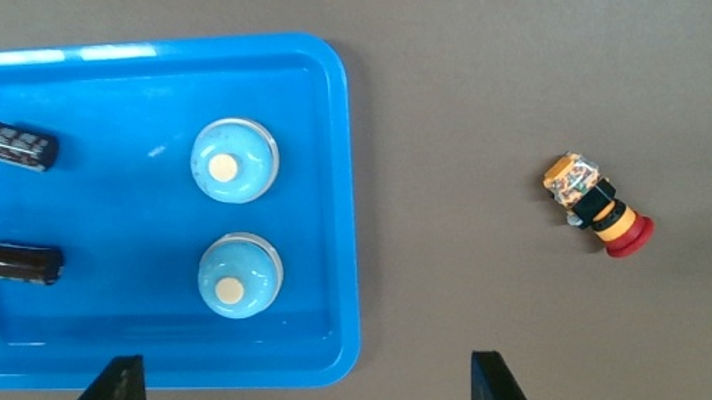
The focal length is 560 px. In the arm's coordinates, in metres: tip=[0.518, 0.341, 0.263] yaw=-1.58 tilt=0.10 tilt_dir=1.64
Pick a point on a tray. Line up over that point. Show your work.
Tray: pixel (344, 174)
Spot straight below the gripper: (361, 196)
Gap right in the image ~ -0.009 m
Gap up in the image ~ 0.022 m
Image right, in the arm's axes = (cos(yaw), sin(yaw)) = (cos(-1.58), sin(-1.58)) = (-0.009, -1.000)
Image up, in the arm's axes = (-sin(yaw), cos(yaw)) = (1.000, -0.009)
Move = gap right * image right + gap up * image up = -0.009 * (-0.009, -1.000) + 0.022 * (1.000, -0.009) = (0.022, 0.009) m
Goal = tip + move = (0.518, 0.341) + (0.022, 0.009) = (0.540, 0.350) m
Length of the move = sqrt(0.022**2 + 0.009**2) = 0.024 m
Lined up to begin with (within 0.02 m)? 0.024 >= 0.02, so no
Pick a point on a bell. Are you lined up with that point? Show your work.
Bell: pixel (235, 162)
Spot straight below the gripper: (361, 196)
Gap right in the image ~ -0.084 m
Gap up in the image ~ 0.031 m
Image right, in the arm's axes = (cos(yaw), sin(yaw)) = (cos(-1.58), sin(-1.58)) = (-0.009, -1.000)
Image up, in the arm's axes = (-sin(yaw), cos(yaw)) = (1.000, -0.009)
Move = gap right * image right + gap up * image up = -0.084 * (-0.009, -1.000) + 0.031 * (1.000, -0.009) = (0.032, 0.084) m
Goal = tip + move = (0.518, 0.341) + (0.032, 0.084) = (0.550, 0.425) m
Length of the move = sqrt(0.032**2 + 0.084**2) = 0.090 m
Lined up (within 0.02 m)? 0.090 >= 0.02, so no
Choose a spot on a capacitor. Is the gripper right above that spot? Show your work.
Capacitor: pixel (16, 261)
Spot straight below the gripper: (361, 196)
Gap right in the image ~ -0.264 m
Gap up in the image ~ -0.047 m
Image right, in the arm's axes = (cos(yaw), sin(yaw)) = (cos(-1.58), sin(-1.58)) = (-0.009, -1.000)
Image up, in the arm's axes = (-sin(yaw), cos(yaw)) = (1.000, -0.009)
Move = gap right * image right + gap up * image up = -0.264 * (-0.009, -1.000) + (-0.047) * (1.000, -0.009) = (-0.045, 0.264) m
Goal = tip + move = (0.518, 0.341) + (-0.045, 0.264) = (0.473, 0.605) m
Length of the move = sqrt((-0.045)**2 + 0.264**2) = 0.268 m
Lined up (within 0.02 m)? 0.268 >= 0.02, so no
